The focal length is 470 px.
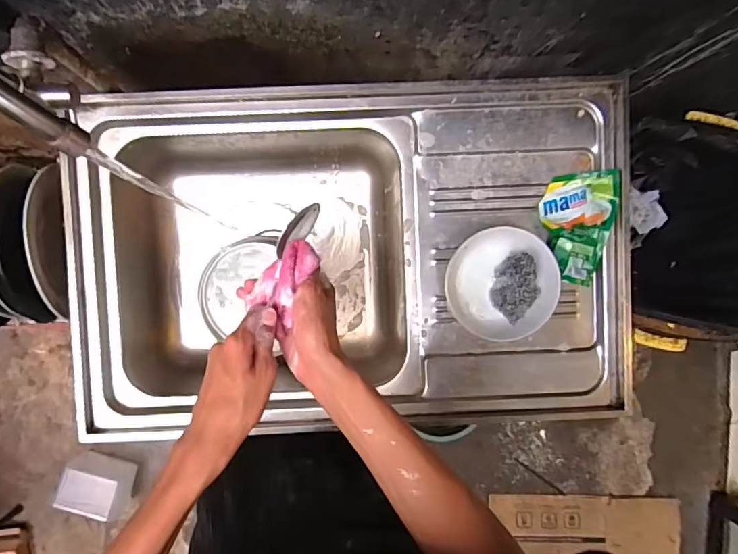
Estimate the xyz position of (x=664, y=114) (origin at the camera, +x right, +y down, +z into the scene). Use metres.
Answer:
(0.540, -0.299, 0.914)

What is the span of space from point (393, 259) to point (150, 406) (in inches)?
17.42

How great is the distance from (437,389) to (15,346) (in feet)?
4.192

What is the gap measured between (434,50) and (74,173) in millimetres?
524

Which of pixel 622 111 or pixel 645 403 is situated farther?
pixel 645 403

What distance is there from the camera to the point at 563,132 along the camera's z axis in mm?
680

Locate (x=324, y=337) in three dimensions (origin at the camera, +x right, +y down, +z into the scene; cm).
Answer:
(-4.2, 5.5, 42.4)

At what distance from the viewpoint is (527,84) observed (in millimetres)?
660

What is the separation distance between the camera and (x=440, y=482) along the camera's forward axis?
398mm

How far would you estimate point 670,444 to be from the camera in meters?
1.463

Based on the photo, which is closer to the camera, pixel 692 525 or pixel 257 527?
pixel 257 527

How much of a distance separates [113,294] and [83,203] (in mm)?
133

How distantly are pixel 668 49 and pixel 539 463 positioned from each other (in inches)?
45.89

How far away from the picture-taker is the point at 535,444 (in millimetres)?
1444

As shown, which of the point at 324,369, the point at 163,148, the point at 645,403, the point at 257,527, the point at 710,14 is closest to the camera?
the point at 324,369

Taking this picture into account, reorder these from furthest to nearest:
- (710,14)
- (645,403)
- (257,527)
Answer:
(645,403)
(710,14)
(257,527)

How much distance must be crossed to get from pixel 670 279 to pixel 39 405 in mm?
1714

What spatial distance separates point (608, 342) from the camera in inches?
27.03

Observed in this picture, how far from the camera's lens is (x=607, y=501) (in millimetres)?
1468

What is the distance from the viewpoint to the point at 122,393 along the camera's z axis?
25.12 inches

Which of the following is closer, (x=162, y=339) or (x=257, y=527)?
(x=257, y=527)

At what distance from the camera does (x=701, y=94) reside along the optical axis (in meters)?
0.890

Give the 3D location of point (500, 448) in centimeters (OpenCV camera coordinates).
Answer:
(38.7, 51.3, 143.6)
